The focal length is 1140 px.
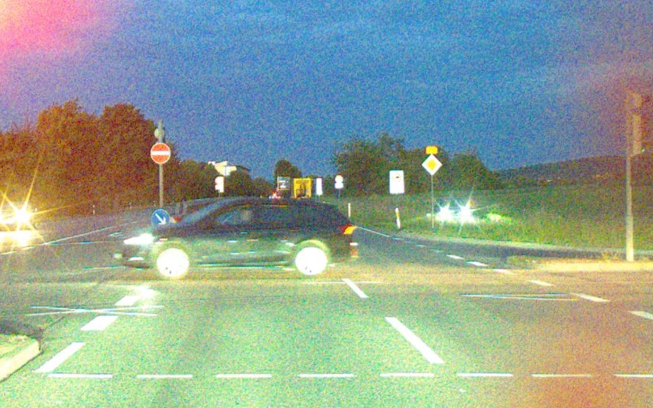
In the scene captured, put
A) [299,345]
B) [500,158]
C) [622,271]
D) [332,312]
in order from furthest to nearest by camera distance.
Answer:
1. [500,158]
2. [622,271]
3. [332,312]
4. [299,345]

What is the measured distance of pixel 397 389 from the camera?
9.11 meters

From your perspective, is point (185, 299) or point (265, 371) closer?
point (265, 371)

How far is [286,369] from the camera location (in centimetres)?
1019

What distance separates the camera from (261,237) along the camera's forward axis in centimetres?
2159

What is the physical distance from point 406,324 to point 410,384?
177 inches

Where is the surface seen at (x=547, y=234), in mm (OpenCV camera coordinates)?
(7105, 920, 37287)

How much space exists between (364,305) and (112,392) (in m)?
7.70

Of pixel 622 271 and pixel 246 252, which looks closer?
pixel 246 252

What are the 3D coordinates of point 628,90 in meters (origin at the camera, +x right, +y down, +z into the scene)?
(6.83, -2.46, 26.22)

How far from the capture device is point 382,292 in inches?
735

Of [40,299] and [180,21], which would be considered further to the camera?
[180,21]

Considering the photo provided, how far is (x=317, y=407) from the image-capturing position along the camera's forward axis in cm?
828

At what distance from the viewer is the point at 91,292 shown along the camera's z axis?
1808 cm

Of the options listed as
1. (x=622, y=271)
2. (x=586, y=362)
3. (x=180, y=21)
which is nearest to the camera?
(x=586, y=362)

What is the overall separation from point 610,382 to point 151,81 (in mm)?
26636

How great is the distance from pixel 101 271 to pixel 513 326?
1171cm

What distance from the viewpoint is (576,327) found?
13853 mm

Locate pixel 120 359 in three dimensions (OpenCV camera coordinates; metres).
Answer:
(-1.95, 1.40, 10.73)

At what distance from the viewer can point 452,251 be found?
32.9m

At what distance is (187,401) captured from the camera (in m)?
8.54

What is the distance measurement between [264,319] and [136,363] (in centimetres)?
413

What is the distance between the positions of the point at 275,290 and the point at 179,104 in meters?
16.9
